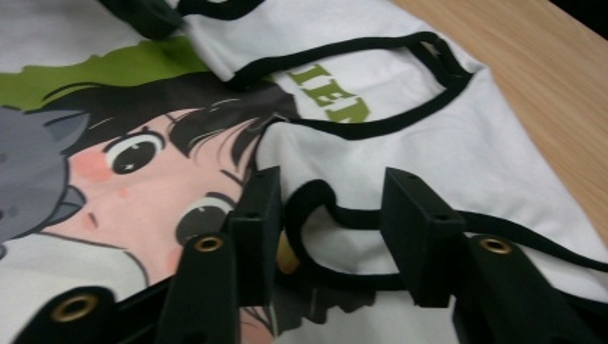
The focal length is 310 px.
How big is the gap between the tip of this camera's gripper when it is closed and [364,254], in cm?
2.6

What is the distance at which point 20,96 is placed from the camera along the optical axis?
0.133 meters

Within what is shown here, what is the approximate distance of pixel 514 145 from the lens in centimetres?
17.4

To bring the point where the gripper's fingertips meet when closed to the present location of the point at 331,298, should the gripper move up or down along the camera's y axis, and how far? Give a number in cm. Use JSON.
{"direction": "down", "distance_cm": 4.0}

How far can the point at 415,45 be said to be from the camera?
0.674ft

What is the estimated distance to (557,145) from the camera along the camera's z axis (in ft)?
0.638

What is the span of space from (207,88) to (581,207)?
210 mm

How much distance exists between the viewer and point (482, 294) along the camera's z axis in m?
0.057

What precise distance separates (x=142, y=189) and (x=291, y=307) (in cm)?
7.3

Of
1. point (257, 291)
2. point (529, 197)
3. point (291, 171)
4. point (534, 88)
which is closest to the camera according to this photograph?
point (257, 291)

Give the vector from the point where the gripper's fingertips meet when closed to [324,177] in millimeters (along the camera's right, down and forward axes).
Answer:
(-1, -4, 6)

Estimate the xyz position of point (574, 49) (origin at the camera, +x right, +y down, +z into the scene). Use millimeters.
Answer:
(236, -107, 270)

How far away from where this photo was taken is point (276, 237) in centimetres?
8.3

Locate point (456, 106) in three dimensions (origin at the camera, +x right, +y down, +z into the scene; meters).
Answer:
(0.086, -0.036, 0.173)

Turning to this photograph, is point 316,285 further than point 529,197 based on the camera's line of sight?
No

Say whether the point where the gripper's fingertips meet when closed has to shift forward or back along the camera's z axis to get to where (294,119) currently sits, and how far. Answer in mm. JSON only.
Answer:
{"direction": "forward", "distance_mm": 40}

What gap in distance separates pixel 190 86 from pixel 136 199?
6.4 cm

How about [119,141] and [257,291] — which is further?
[119,141]

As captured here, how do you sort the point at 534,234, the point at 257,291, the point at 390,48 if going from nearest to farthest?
the point at 257,291, the point at 534,234, the point at 390,48

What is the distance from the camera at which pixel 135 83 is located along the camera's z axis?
0.487 feet

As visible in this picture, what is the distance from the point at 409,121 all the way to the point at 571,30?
0.256 metres

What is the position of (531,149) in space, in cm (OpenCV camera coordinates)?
(13.0, -1.2, 17.6)

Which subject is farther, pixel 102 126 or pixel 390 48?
pixel 390 48

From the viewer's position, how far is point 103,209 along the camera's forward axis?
0.115 metres

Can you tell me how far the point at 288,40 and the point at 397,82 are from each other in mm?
70

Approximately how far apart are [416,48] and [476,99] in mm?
54

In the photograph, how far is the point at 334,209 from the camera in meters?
0.109
